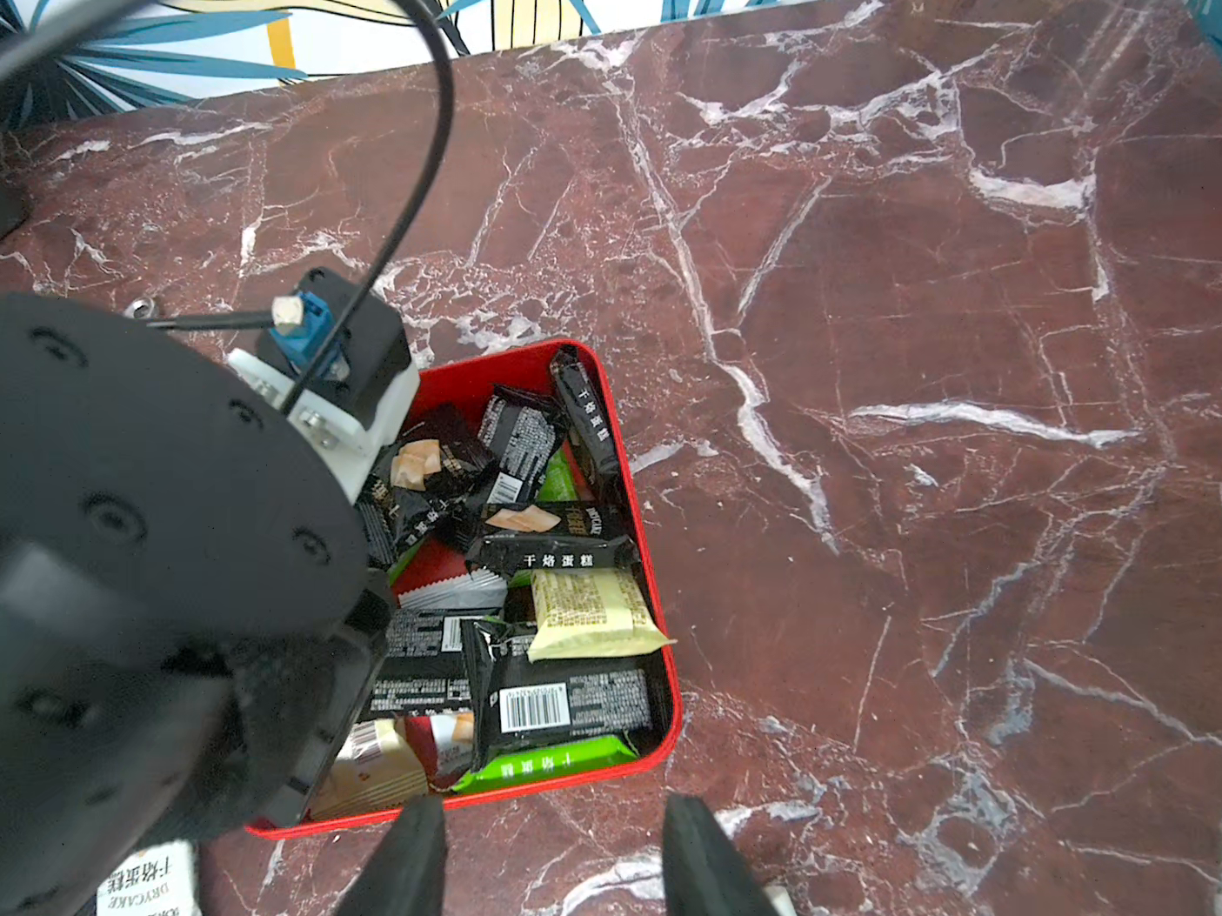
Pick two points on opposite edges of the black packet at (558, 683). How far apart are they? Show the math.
Physical size ≈ 7.0 cm
Opposite edges: (472, 694), (644, 673)
Size in the image = √((644 − 472)² + (694 − 673)²) = 173 px
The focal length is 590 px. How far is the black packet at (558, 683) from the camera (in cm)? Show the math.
Depth = focal length × physical size / size in the image = 590 × 7.0 / 173 = 23.9 cm
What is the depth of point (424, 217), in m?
0.41
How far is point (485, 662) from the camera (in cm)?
23.9
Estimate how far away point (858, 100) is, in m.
0.39
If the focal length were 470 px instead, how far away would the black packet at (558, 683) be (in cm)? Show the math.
Depth = focal length × physical size / size in the image = 470 × 7.0 / 173 = 19.0 cm
